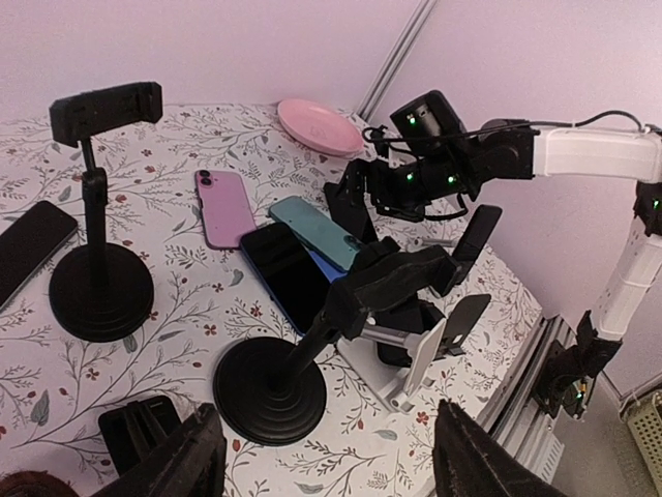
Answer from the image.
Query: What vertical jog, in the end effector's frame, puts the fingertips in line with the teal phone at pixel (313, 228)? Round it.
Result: Shift 0.11 m down.
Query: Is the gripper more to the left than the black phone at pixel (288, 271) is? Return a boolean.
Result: false
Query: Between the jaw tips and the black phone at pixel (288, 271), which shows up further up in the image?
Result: In the image, the black phone at pixel (288, 271) appears further up.
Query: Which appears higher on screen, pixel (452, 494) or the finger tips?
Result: In the photo, the finger tips appear higher than pixel (452, 494).
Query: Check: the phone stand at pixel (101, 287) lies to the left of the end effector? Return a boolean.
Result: true
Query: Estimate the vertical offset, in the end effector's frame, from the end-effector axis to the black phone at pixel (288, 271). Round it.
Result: Shift 0.12 m down.
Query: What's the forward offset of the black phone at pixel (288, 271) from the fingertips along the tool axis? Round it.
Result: Something like 0.30 m.
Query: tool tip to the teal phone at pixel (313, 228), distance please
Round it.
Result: 0.41 m, roughly.
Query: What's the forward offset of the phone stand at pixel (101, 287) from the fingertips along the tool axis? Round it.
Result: Around 0.18 m forward.
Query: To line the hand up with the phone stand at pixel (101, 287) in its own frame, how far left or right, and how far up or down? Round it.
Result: It's 0.22 m left and 0.08 m down.
